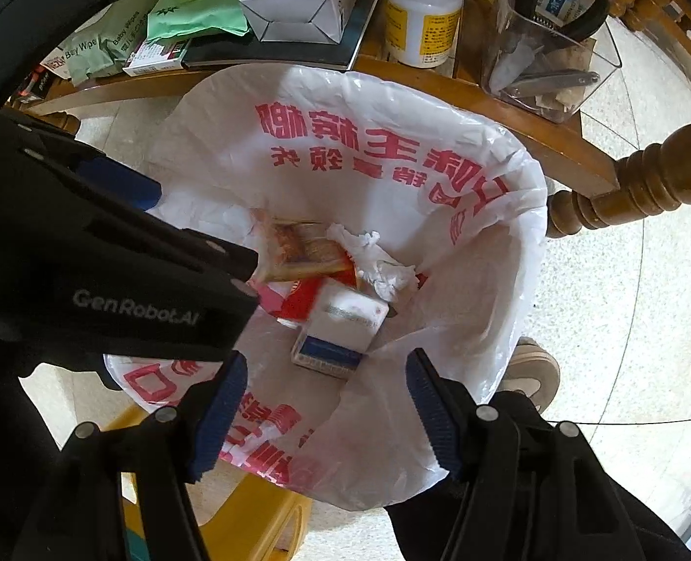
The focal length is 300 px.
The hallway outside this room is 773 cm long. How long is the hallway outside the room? 773 cm
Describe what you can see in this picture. A black gripper is held over an open bag with red Chinese lettering that has a few discarded items in it, next to wooden furniture on a pale speckled floor.
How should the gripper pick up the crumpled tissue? Pinch it gently between the jaws and lift slowly so it doesn't tear.
which of the spot at pixel (574, 400) and the yellow stool at (251, 529) does the camera see from farther away spot at pixel (574, 400)
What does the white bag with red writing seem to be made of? Thin plastic
Which lies at a shorter distance from the camera: the spot at pixel (432, 250) or the spot at pixel (422, 113)? spot at pixel (422, 113)
